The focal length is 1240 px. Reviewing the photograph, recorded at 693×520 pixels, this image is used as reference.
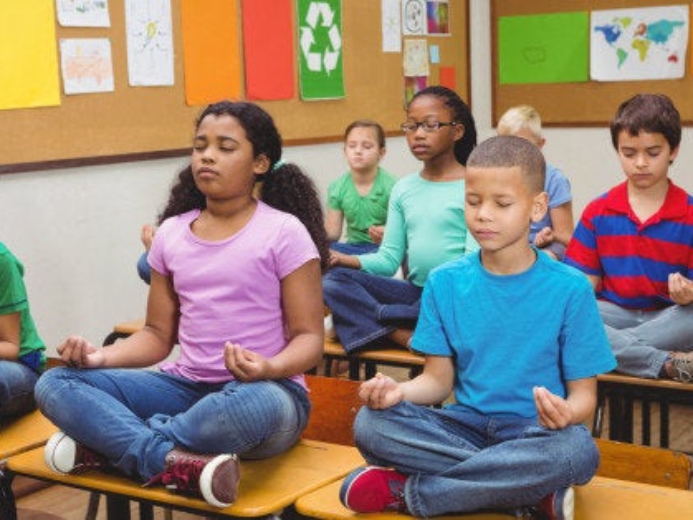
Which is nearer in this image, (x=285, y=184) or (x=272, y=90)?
(x=285, y=184)

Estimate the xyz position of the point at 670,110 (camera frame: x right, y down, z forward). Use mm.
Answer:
(852, -393, 3263)

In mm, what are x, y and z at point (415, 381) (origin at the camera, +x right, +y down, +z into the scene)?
(125, 218, 2219)

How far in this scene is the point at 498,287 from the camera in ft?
7.28

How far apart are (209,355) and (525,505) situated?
31.8 inches

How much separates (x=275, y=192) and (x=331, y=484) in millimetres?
766

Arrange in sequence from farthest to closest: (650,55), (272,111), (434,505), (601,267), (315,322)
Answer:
(650,55) → (272,111) → (601,267) → (315,322) → (434,505)

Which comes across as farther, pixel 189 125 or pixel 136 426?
pixel 189 125

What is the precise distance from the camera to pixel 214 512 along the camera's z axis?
210 cm

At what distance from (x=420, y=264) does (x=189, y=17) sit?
1614mm

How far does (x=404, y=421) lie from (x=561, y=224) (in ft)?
8.13

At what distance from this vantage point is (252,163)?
266cm

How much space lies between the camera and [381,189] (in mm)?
4909

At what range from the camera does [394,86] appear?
5887 mm

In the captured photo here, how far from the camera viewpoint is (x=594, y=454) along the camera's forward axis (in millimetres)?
2004

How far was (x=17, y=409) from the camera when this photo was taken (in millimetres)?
2723

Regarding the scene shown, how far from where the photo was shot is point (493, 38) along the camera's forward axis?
21.7 ft

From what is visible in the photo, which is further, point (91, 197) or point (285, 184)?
point (91, 197)

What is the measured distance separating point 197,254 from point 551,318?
31.4 inches

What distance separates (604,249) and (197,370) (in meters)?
1.28

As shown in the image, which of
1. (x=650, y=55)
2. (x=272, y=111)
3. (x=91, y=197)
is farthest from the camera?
(x=650, y=55)

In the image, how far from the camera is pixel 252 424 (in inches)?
88.4

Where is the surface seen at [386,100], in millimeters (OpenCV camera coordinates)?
(187, -753, 5836)
